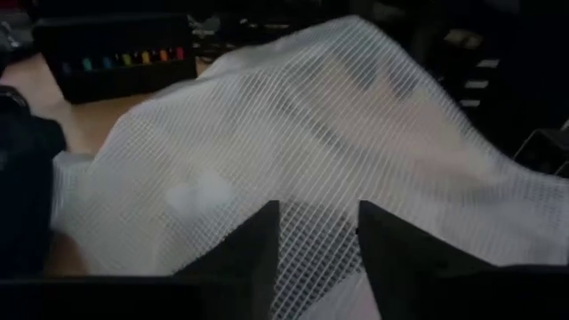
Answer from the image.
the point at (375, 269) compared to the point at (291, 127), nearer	The point at (375, 269).
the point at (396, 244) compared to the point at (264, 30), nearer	The point at (396, 244).
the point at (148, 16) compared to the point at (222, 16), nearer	The point at (148, 16).
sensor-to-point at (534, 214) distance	7.0 inches.
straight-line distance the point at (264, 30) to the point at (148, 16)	11.6 inches.
